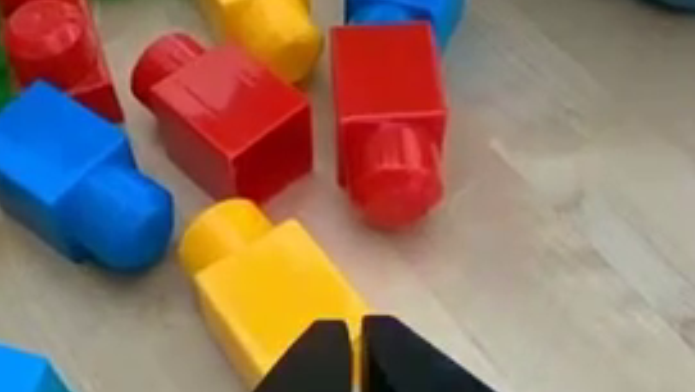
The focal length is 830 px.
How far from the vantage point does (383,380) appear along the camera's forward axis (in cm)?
8.6

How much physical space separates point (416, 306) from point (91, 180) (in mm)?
97

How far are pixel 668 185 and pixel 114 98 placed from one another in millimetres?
173

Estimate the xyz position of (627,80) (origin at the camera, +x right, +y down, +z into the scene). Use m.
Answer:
(0.092, -0.038, 0.285)

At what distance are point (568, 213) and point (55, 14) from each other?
0.548ft

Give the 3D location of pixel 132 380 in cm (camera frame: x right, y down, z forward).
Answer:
(-5.9, 5.0, 22.1)

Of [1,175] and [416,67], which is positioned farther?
[416,67]

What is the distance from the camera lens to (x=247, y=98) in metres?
0.239

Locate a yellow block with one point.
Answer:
[267,283]

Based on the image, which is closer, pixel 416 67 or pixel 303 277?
pixel 303 277

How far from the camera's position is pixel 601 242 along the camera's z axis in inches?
9.77

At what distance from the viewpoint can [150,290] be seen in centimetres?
23.7

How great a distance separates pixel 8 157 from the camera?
0.226 meters

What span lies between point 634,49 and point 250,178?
14.5 cm

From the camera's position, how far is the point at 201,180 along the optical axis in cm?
25.1

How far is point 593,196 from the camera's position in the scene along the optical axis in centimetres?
25.8

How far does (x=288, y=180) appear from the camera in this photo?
254mm

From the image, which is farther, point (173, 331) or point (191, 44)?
point (191, 44)
